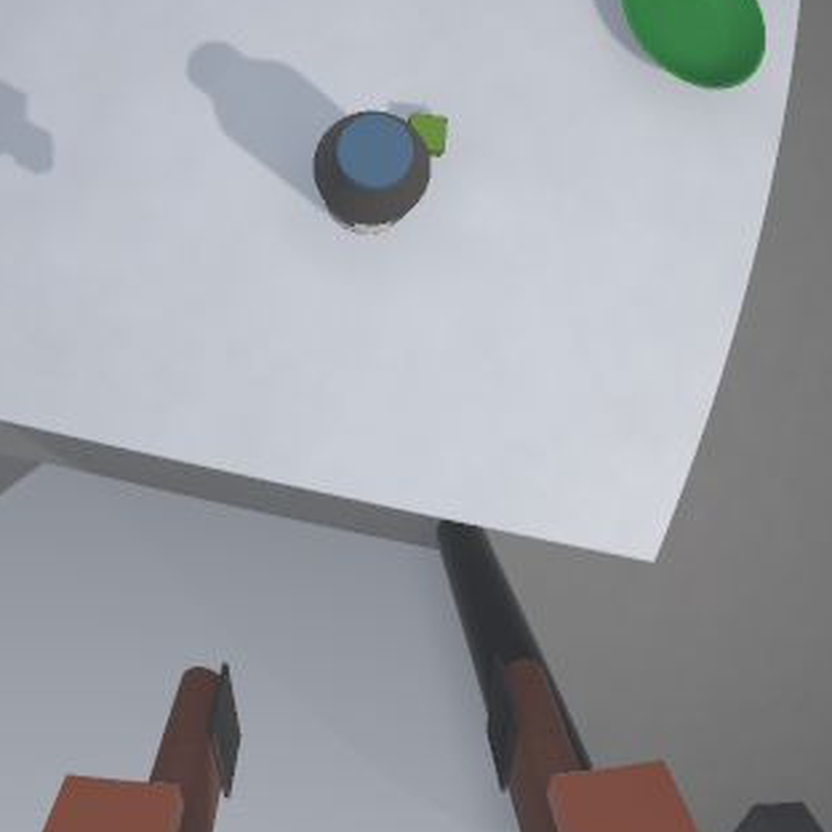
Relative to the hand, does the cube @ 430,132 fall on the left or right? Answer: right
how far is the bottle @ 372,166 off the gripper line vertically in the hand cam
Report lengths in centimeters. Answer: up: 11.3
What is the current distance between the fingertips and point 220,25 (centimeters)? Digits only. Answer: 39.6
Lining up with point 6,174 — what's the left/right and up/down move for the gripper (centimeters)? Answer: left: 23.2, then up: 14.3
Sideways distance, fingertips to point 177,278 (centimeters)? Answer: left: 11.1
What's the camera's distance to the cube @ 430,132 (centimeters)? Digits only. Answer: 33.6
